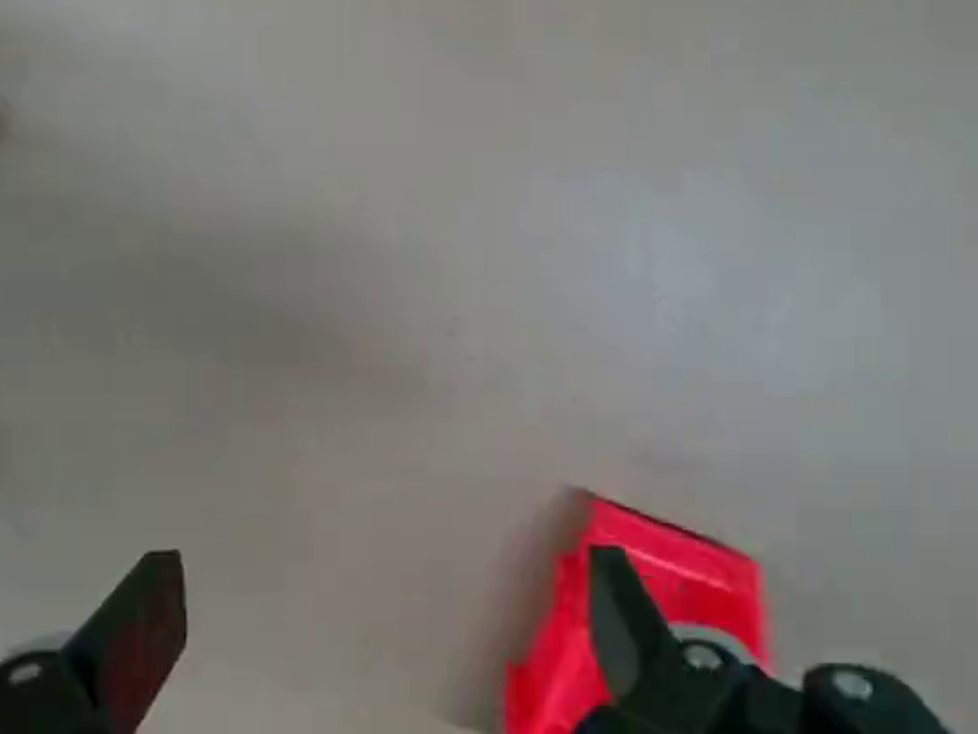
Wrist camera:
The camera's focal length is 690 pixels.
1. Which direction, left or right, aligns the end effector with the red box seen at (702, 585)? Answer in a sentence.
Compared with the jaws, the red box seen at (702, 585) is off to the right.
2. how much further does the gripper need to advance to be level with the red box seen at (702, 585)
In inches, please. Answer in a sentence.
Along the gripper's pointing direction, the red box seen at (702, 585) lies ahead of the fingertips by 10.4 inches.
